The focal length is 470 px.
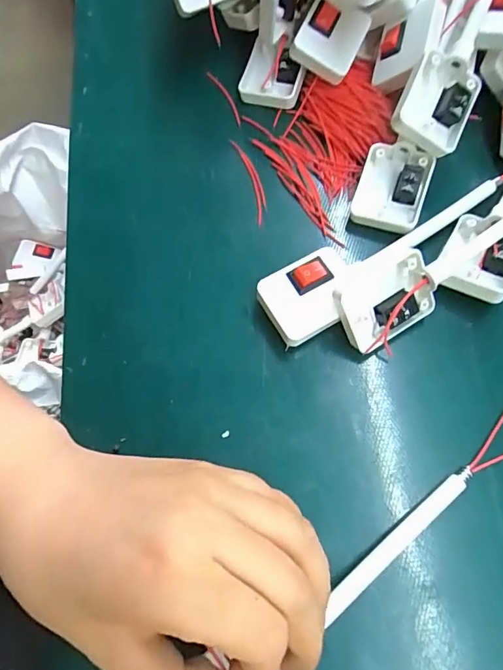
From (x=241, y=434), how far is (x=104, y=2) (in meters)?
0.349

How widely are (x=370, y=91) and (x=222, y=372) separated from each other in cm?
19.7

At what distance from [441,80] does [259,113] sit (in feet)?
0.371

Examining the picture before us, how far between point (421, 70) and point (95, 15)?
0.250 m

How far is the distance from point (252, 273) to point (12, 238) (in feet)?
1.392

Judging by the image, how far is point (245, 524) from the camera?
16.4cm

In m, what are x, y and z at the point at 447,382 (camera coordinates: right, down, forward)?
(0.101, 0.025, 0.242)

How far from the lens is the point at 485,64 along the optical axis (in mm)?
284

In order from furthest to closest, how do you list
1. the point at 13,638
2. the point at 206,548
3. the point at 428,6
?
the point at 428,6, the point at 13,638, the point at 206,548

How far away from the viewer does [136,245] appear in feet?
0.906

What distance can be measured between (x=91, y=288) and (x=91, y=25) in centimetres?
22.4

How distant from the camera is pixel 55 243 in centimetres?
53.6

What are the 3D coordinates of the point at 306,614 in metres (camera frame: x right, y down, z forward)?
(0.019, 0.094, 0.159)

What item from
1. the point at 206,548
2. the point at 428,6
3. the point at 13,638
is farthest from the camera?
the point at 428,6

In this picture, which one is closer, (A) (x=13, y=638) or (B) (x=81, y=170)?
(A) (x=13, y=638)

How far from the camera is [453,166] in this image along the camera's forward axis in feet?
0.967

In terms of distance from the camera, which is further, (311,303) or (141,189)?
(141,189)

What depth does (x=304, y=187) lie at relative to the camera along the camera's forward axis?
0.286 metres

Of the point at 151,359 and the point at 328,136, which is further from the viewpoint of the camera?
the point at 328,136

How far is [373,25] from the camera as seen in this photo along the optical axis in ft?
0.987

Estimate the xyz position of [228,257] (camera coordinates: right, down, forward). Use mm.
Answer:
(-13, -44, 269)

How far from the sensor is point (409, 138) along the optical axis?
26.4 centimetres

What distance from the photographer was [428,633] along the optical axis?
20.0cm
